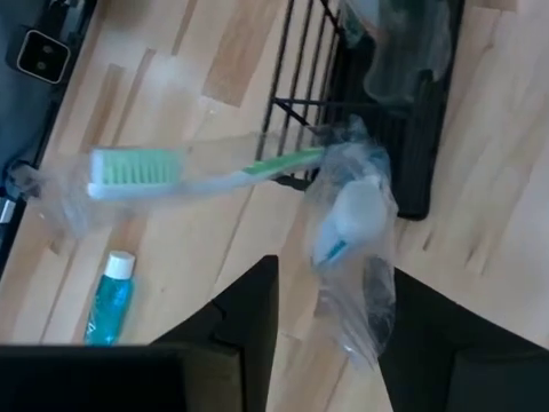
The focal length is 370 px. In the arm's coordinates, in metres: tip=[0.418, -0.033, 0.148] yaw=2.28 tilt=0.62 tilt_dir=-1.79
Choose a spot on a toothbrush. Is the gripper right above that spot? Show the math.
Toothbrush: pixel (134, 173)
Going straight down, the gripper lands at: (392, 262)
Gap right in the image ≈ -0.054 m
Gap up in the image ≈ 0.029 m
Image right, in the arm's axes = (cos(yaw), sin(yaw)) = (cos(2.28), sin(2.28)) = (-0.651, 0.759)
Image up, in the arm's axes = (-sin(yaw), cos(yaw)) = (-0.759, -0.651)
Move = gap right * image right + gap up * image up = -0.054 * (-0.651, 0.759) + 0.029 * (-0.759, -0.651) = (0.013, -0.060) m
Goal = tip + move = (0.418, -0.033) + (0.013, -0.060) = (0.431, -0.093) m
Distance to move = sqrt(0.013^2 + (-0.060)^2) = 0.061 m
Lined up (within 0.02 m)? 0.061 >= 0.02, so no
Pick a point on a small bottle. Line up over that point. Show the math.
Small bottle: pixel (109, 308)
Going straight down, the gripper lands at: (392, 262)
Gap right in the image ≈ -0.249 m
Gap up in the image ≈ -0.045 m
Image right, in the arm's axes = (cos(yaw), sin(yaw)) = (cos(2.28), sin(2.28)) = (-0.651, 0.759)
Image up, in the arm's axes = (-sin(yaw), cos(yaw)) = (-0.759, -0.651)
Move = gap right * image right + gap up * image up = -0.249 * (-0.651, 0.759) + (-0.045) * (-0.759, -0.651) = (0.196, -0.160) m
Goal = tip + move = (0.418, -0.033) + (0.196, -0.160) = (0.614, -0.193) m
Distance to move = sqrt(0.196^2 + (-0.160)^2) = 0.253 m
Lined up to begin with (within 0.02 m)? 0.253 >= 0.02, so no
